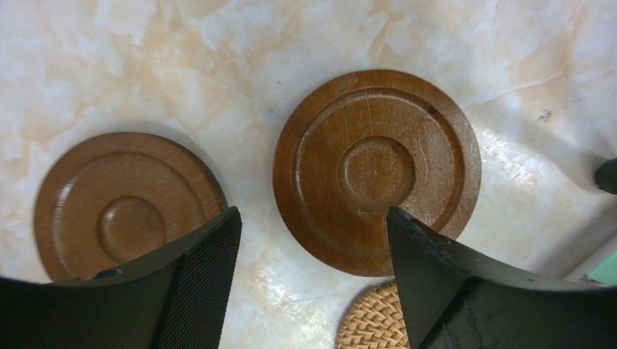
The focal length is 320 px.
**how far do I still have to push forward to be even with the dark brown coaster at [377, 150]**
I'd say 0.038 m.

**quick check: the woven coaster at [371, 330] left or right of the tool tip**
right

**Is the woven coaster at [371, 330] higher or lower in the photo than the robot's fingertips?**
In the photo, the woven coaster at [371, 330] appears lower than the robot's fingertips.

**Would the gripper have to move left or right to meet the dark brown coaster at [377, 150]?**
Right, that's it.

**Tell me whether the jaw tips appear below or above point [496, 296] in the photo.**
The jaw tips appear above point [496, 296] in the photo.

